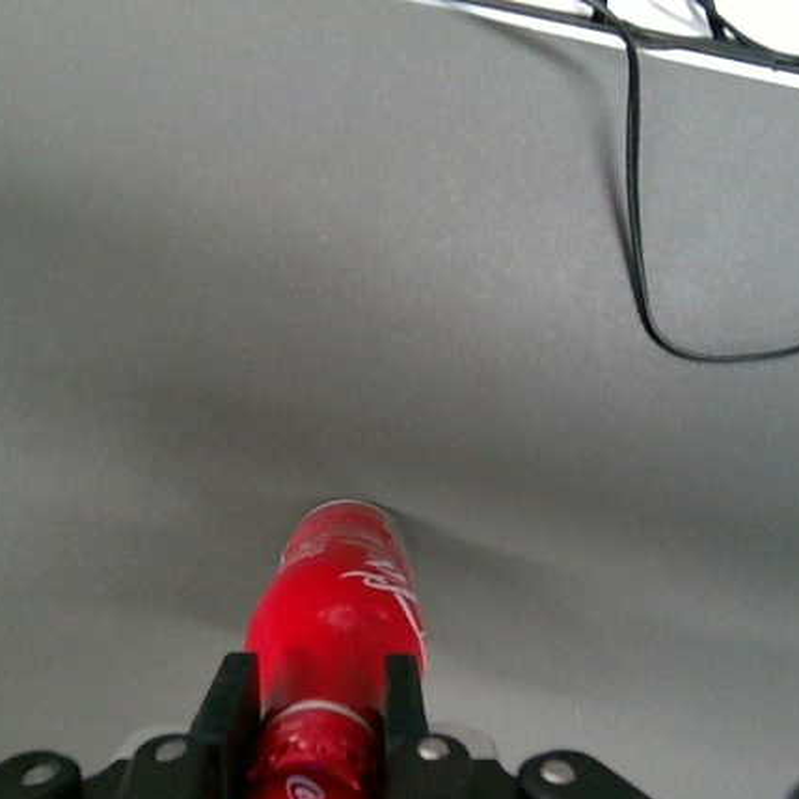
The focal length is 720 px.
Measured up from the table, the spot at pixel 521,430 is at 0.0 cm.
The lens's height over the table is 30.7 cm.
